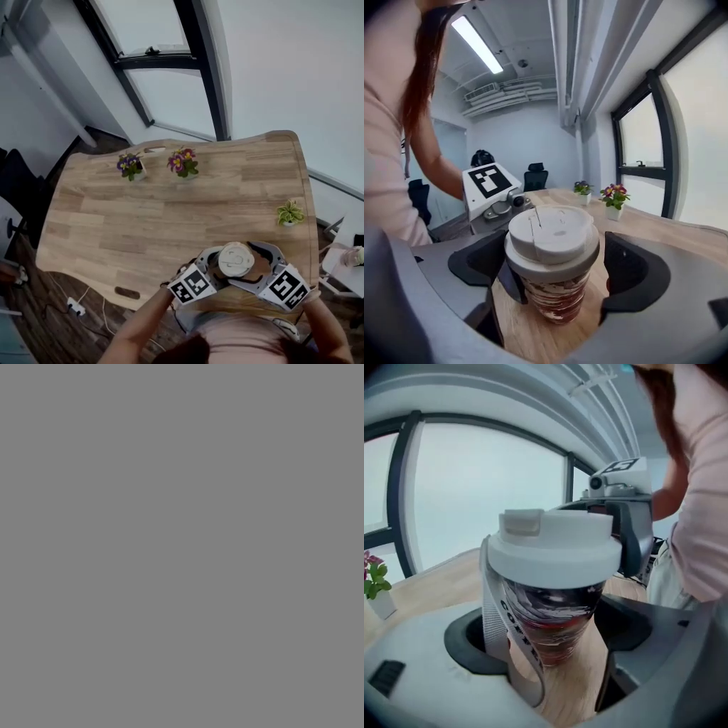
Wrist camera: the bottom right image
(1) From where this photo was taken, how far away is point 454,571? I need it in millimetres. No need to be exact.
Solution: About 323 mm.
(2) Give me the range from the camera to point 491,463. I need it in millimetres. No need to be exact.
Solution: About 706 mm.
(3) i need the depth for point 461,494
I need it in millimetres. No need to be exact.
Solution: About 642 mm.
